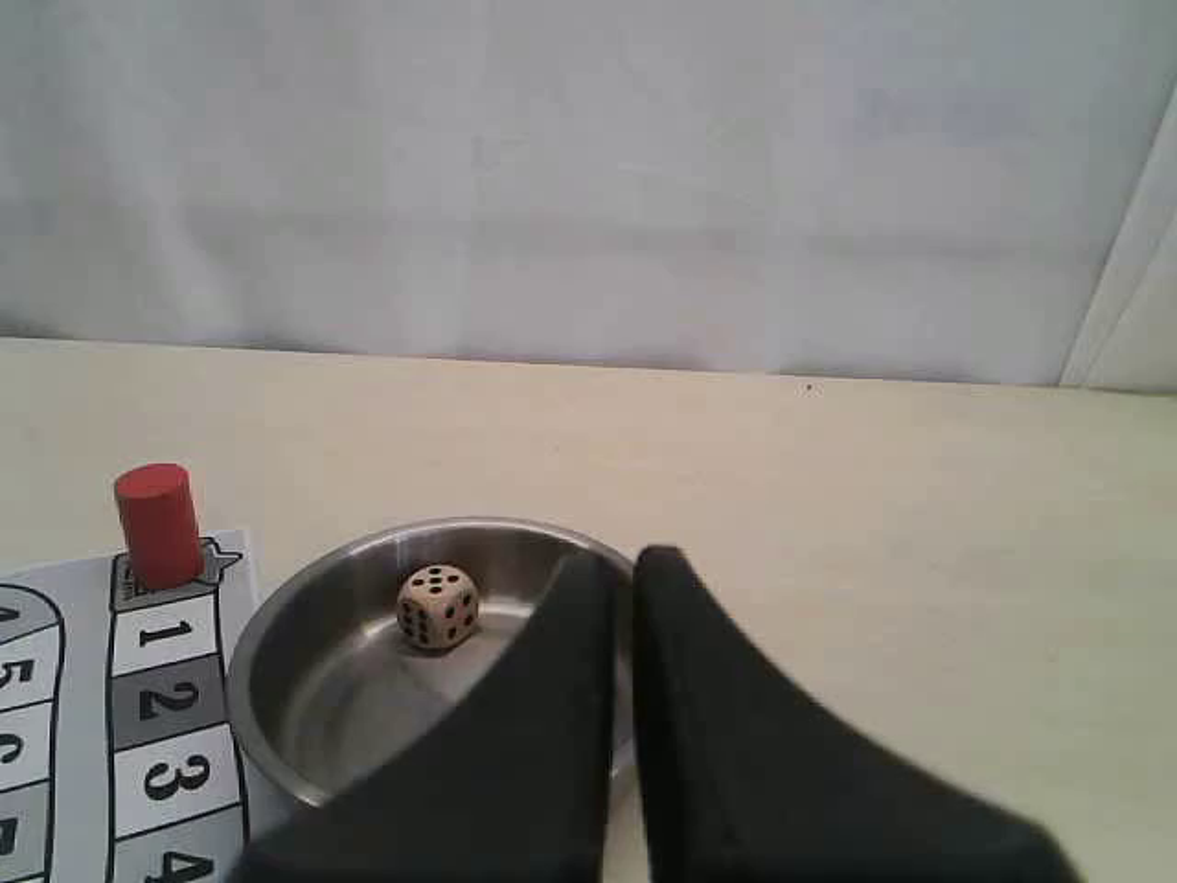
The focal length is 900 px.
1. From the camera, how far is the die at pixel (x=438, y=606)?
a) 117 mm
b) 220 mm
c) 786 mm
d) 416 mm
d
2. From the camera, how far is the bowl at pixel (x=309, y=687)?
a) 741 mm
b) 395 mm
b
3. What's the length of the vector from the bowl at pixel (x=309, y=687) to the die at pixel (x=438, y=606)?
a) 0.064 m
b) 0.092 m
a
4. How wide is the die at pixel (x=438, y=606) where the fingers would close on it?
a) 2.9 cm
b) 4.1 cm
b
